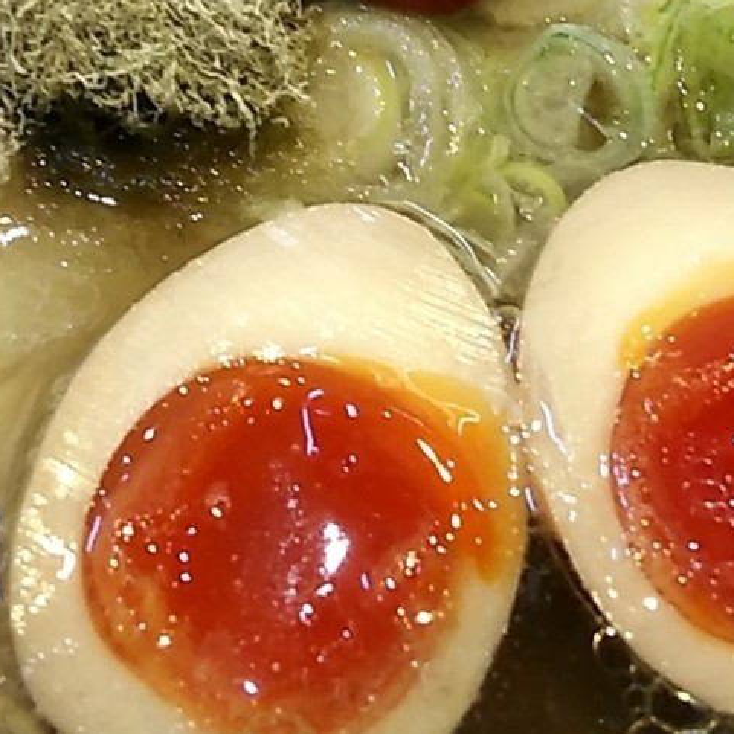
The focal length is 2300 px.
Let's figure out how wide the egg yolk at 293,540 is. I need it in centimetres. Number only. 3.7
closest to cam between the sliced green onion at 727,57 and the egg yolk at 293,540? egg yolk
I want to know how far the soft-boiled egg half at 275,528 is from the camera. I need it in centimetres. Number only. 18.8
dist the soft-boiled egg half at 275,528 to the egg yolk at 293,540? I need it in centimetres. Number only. 0.2
